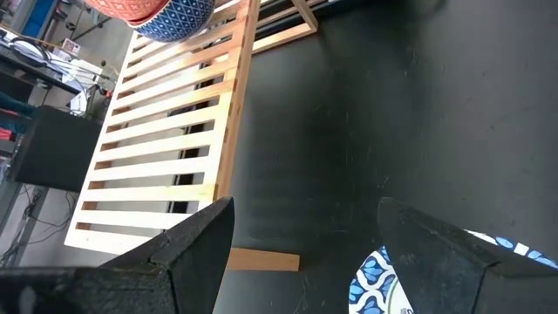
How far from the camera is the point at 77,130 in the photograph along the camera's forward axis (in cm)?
223.9

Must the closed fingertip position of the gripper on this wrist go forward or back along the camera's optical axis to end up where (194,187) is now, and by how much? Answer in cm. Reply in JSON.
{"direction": "forward", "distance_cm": 14.8}

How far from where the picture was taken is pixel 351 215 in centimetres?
34.4

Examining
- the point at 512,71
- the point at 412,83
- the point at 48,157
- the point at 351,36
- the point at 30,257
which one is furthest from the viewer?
the point at 30,257

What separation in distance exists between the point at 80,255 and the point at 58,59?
1992mm

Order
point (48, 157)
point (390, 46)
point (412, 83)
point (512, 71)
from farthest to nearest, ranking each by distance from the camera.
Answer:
point (48, 157) > point (390, 46) > point (412, 83) > point (512, 71)

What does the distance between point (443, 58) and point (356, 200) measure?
20.4cm

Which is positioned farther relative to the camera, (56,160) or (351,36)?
(56,160)

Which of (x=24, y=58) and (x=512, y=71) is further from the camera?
(x=24, y=58)

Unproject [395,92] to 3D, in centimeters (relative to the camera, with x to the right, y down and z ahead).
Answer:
(14.7, -8.8, 36.4)

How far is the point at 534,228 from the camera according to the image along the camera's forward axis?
0.25 m

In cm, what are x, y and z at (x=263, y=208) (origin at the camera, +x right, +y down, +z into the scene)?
(-2.6, 7.1, 41.7)

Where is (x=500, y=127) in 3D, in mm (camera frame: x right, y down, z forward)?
(227, -33, 290)

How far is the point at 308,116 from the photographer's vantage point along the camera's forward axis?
426 millimetres

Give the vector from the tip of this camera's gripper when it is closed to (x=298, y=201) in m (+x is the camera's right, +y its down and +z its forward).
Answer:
(0.014, 0.039, 0.280)

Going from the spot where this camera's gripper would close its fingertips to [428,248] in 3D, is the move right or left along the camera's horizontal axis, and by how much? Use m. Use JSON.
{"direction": "right", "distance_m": 0.030}

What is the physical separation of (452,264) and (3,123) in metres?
3.22

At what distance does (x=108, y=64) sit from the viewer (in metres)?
3.13

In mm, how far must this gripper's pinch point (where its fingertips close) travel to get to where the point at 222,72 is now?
224

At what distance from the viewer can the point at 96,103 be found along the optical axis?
2.92 m

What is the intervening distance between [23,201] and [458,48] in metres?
3.18

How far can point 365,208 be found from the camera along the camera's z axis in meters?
0.34

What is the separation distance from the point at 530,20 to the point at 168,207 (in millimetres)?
434

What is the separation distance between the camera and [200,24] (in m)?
0.32

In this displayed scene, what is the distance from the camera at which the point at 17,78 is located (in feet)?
9.68

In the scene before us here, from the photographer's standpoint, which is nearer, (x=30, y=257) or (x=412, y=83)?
(x=412, y=83)

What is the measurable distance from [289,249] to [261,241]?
0.152 ft
